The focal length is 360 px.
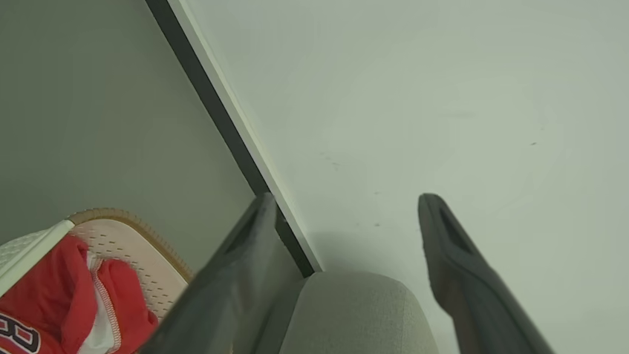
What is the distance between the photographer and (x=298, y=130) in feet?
2.230

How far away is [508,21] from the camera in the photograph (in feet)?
1.683

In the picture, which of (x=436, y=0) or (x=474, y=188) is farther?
(x=474, y=188)

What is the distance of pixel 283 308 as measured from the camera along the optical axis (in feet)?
2.549

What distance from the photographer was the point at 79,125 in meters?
0.512

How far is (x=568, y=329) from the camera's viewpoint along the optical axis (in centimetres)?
79.7

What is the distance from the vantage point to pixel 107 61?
1.886 feet

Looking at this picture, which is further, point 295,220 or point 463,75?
point 295,220

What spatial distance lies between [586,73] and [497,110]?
0.138m

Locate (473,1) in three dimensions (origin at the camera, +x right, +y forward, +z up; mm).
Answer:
(232, 510, 257)

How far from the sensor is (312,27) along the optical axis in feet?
1.898

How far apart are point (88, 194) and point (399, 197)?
0.522 m

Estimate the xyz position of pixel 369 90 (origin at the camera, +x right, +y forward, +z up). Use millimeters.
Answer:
(96, 613, 146)

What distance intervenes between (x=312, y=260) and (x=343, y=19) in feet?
1.736

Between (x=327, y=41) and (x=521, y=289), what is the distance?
2.215 ft

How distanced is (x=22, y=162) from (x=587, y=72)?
0.782 m

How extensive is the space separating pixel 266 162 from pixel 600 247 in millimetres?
700

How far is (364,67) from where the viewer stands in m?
0.596

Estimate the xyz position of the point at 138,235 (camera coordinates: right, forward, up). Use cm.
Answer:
(-17.3, 36.6, -5.8)

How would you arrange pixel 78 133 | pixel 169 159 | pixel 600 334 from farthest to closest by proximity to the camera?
pixel 600 334 > pixel 169 159 > pixel 78 133

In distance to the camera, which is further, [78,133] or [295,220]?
[295,220]

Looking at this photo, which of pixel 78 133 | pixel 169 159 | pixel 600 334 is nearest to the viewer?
pixel 78 133

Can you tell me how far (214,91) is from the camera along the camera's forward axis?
2.214ft
